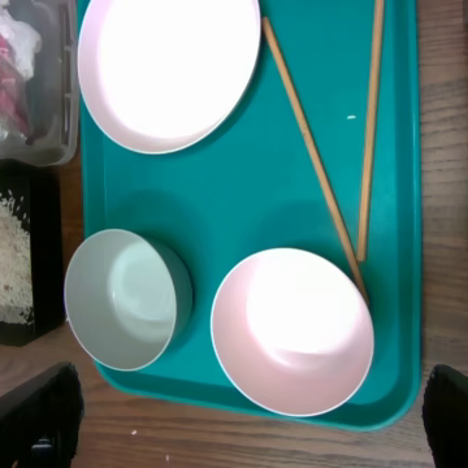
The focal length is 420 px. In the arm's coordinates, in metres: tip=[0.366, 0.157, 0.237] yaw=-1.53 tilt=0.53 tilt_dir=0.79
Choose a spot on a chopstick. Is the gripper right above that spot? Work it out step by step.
Chopstick: pixel (268, 26)
Where the gripper would land: (370, 264)
Error right in the image ≈ -0.082 m
Error up in the image ≈ 0.188 m
Image right, in the arm's axes = (cos(yaw), sin(yaw)) = (cos(-1.53), sin(-1.53)) = (0.041, -0.999)
Image up, in the arm's axes = (-sin(yaw), cos(yaw)) = (0.999, 0.041)
Move = error right × image right + error up × image up = -0.082 × (0.041, -0.999) + 0.188 × (0.999, 0.041) = (0.184, 0.090) m
Goal = tip + move = (0.366, 0.157) + (0.184, 0.090) = (0.550, 0.247) m
Distance to move = √(0.184² + 0.090²) = 0.205 m
Lined up (within 0.02 m)? 0.205 ≥ 0.02, so no
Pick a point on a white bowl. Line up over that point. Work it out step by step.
White bowl: pixel (126, 281)
Where the gripper would land: (370, 264)
Error right in the image ≈ -0.225 m
Error up in the image ≈ -0.029 m
Image right, in the arm's axes = (cos(yaw), sin(yaw)) = (cos(-1.53), sin(-1.53)) = (0.041, -0.999)
Image up, in the arm's axes = (-sin(yaw), cos(yaw)) = (0.999, 0.041)
Move = error right × image right + error up × image up = -0.225 × (0.041, -0.999) + (-0.029) × (0.999, 0.041) = (-0.038, 0.224) m
Goal = tip + move = (0.366, 0.157) + (-0.038, 0.224) = (0.328, 0.381) m
Distance to move = √((-0.038)² + 0.224²) = 0.227 m
Lined up to begin with (within 0.02 m)? 0.227 ≥ 0.02, so no
